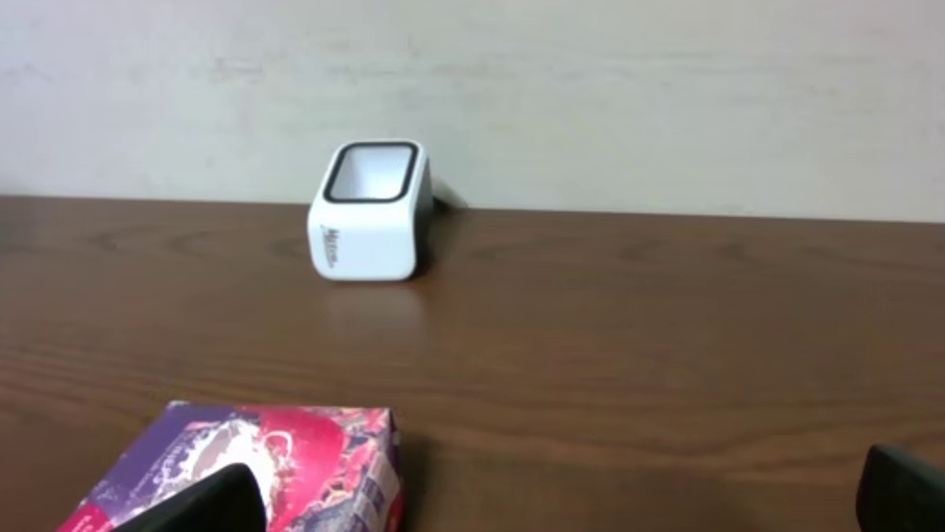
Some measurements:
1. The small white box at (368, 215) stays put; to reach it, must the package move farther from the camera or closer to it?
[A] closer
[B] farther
B
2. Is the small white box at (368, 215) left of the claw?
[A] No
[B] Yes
B
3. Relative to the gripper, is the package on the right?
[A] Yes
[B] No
B
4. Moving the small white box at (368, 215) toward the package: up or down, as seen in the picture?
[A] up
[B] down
B
